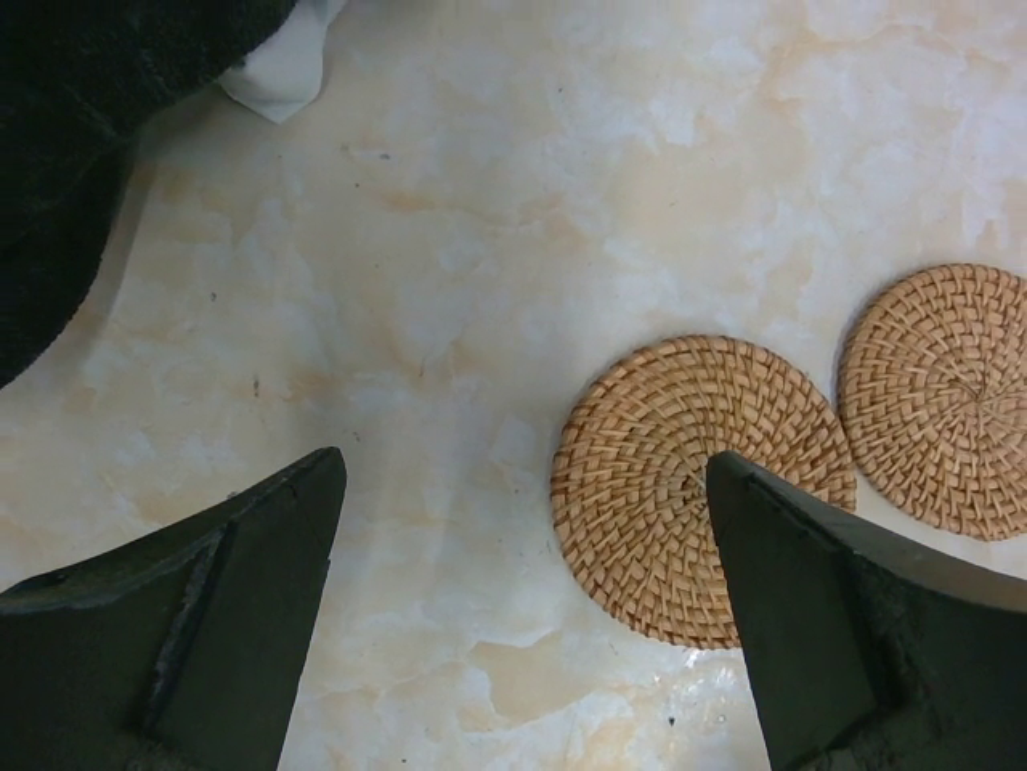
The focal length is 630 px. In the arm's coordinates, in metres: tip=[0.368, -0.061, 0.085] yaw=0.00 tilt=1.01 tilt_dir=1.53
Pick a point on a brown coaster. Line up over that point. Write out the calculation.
Brown coaster: pixel (686, 400)
Where the gripper would land: (514, 469)
Gap right in the image ≈ 0.059 m
Gap up in the image ≈ 0.024 m
Image right, in the arm's axes = (cos(yaw), sin(yaw)) = (cos(0.00), sin(0.00)) = (1.000, 0.000)
Image up, in the arm's axes = (-sin(yaw), cos(yaw)) = (0.000, 1.000)
Move = gap right * image right + gap up * image up = 0.059 * (1.000, 0.000) + 0.024 * (0.000, 1.000) = (0.059, 0.024) m
Goal = tip + move = (0.368, -0.061) + (0.059, 0.024) = (0.427, -0.037) m
Distance to move = sqrt(0.059^2 + 0.024^2) = 0.064 m
Lined up to begin with (within 0.02 m)? 0.064 >= 0.02, so no
